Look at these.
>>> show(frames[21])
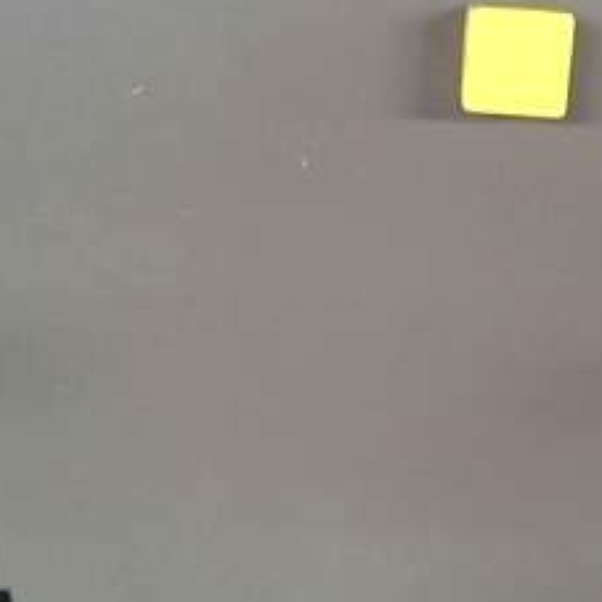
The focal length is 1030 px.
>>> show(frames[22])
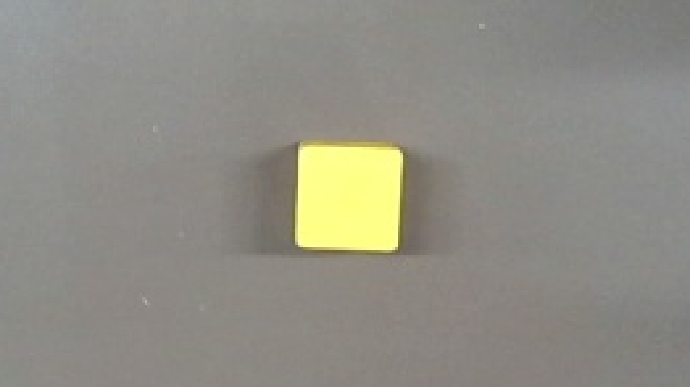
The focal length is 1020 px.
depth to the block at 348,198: 493 mm
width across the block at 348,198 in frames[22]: 55 mm
